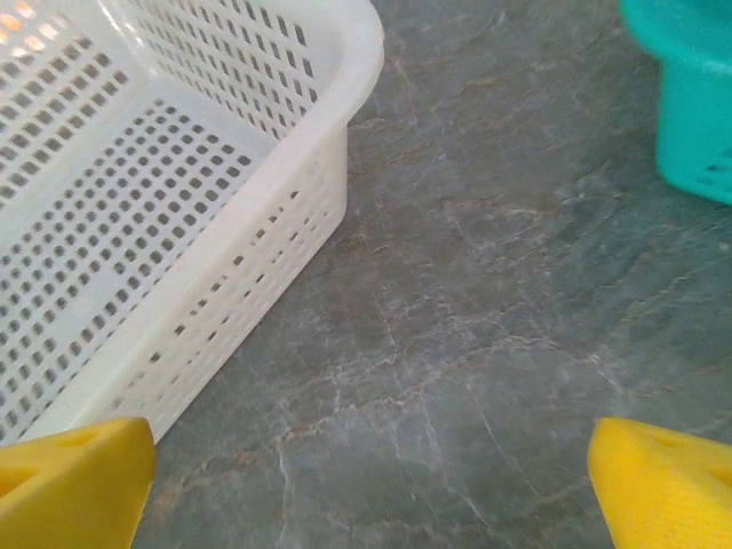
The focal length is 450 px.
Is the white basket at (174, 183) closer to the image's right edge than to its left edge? no
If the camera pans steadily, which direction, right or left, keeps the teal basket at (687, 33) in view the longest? right
